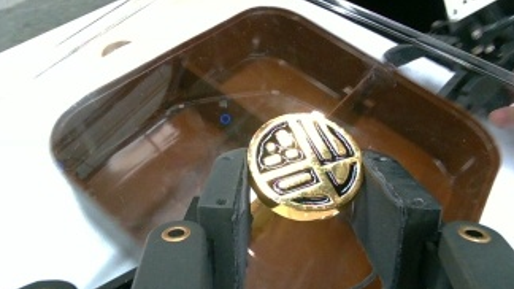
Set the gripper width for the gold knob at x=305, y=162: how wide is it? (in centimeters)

3.2 centimeters

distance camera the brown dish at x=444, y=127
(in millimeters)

311 millimeters

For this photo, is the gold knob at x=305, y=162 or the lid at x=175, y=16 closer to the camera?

The gold knob

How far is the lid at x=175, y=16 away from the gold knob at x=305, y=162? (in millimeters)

369 millimeters

